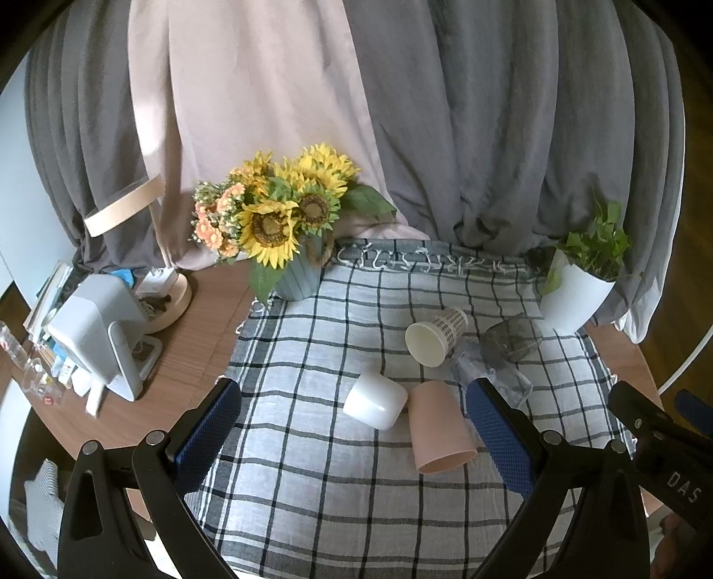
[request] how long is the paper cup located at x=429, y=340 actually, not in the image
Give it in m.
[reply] approx. 0.103 m
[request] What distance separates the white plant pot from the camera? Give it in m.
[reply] approx. 0.400 m
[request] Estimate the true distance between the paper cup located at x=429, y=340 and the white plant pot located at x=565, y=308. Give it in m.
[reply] approx. 0.292 m
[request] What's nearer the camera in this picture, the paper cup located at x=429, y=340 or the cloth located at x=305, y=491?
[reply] the cloth
